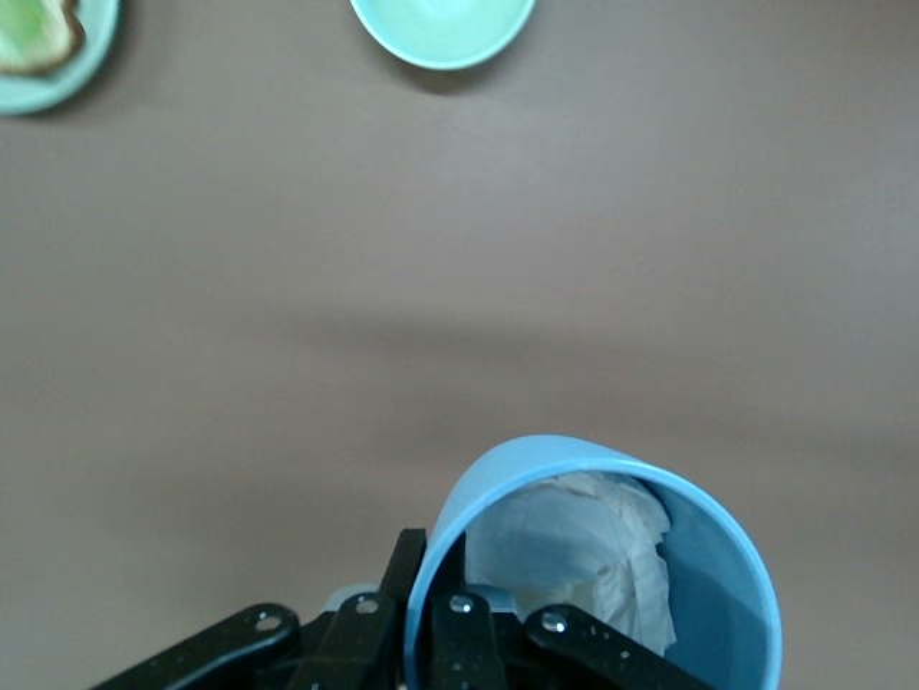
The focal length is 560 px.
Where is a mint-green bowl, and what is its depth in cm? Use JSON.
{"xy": [442, 29], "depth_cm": 41.9}
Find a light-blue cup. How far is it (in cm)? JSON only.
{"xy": [718, 552], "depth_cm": 13.8}
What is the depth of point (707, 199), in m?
0.468
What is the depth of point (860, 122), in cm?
45.5
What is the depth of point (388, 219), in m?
0.467
